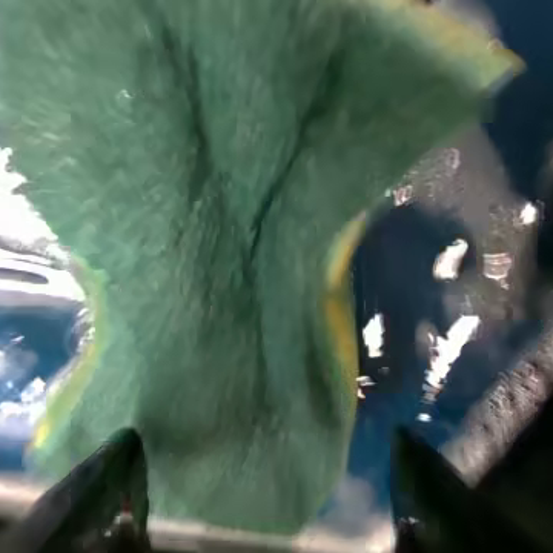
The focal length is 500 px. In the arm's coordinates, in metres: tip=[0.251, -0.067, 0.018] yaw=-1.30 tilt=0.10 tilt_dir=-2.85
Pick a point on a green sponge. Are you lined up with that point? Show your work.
Green sponge: at (217, 122)
Where the gripper would land: (263, 450)
Error right in the picture ≈ -0.007 m
Error up in the picture ≈ 0.059 m
Picture right, in the arm's axes = (cos(yaw), sin(yaw)) = (cos(-1.30), sin(-1.30)) = (0.267, -0.964)
Picture up, in the arm's axes = (-sin(yaw), cos(yaw)) = (0.964, 0.267)
Move = error right × picture right + error up × picture up = -0.007 × (0.267, -0.964) + 0.059 × (0.964, 0.267) = (0.055, 0.023) m
Goal = tip + move = (0.251, -0.067) + (0.055, 0.023) = (0.306, -0.044) m
Distance to move = √(0.055² + 0.023²) = 0.060 m
Lined up (within 0.02 m)? 0.060 ≥ 0.02, so no
